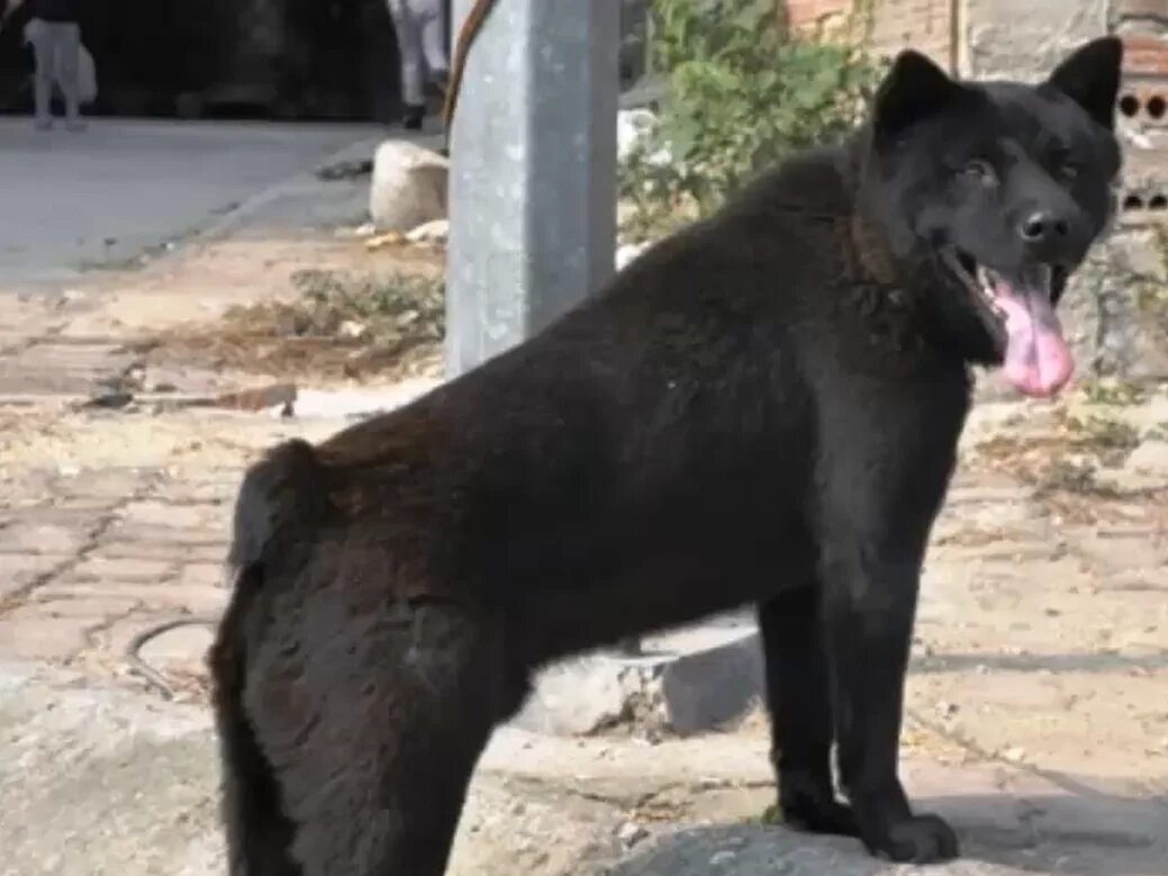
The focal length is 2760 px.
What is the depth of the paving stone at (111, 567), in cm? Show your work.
Edges: (72, 567), (177, 573)
Actual size ≈ 26.7 cm
Apparent size = √((177 − 72)² + (573 − 567)²) = 105 px
Depth = focal length × actual size / apparent size = 2760 × 26.7 / 105 = 701.8 cm
